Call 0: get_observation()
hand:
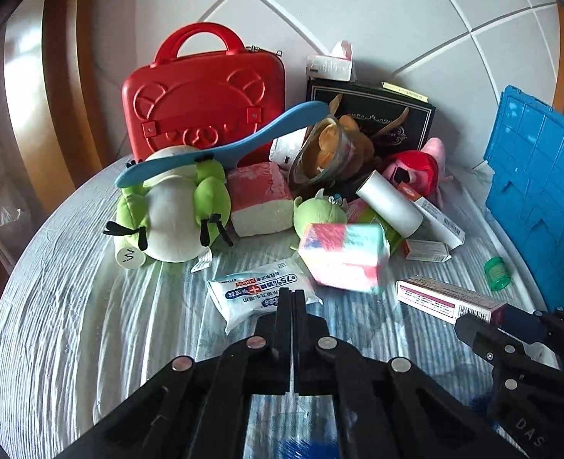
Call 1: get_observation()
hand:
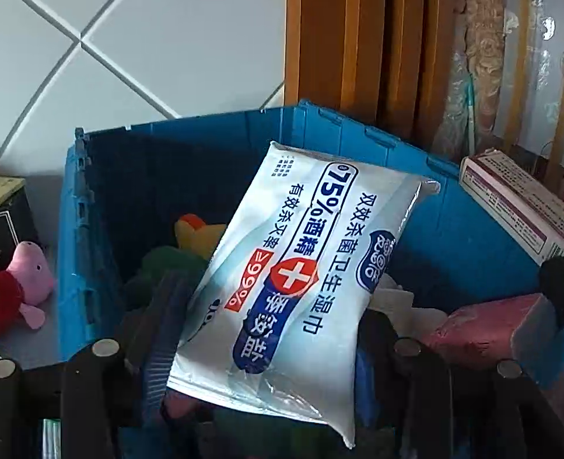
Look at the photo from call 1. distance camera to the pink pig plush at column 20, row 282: 486 mm
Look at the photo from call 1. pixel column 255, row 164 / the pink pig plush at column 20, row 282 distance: 470 mm
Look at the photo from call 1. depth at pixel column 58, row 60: 529 mm
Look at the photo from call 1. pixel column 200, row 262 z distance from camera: 469 mm
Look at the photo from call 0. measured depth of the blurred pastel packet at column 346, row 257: 200 mm
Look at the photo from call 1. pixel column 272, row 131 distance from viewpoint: 621 mm
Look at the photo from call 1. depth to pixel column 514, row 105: 1076 mm
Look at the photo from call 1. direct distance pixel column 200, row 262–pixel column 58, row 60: 481 mm
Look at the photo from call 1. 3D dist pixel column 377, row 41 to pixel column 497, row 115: 749 mm
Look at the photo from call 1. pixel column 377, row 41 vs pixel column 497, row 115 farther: pixel column 497, row 115
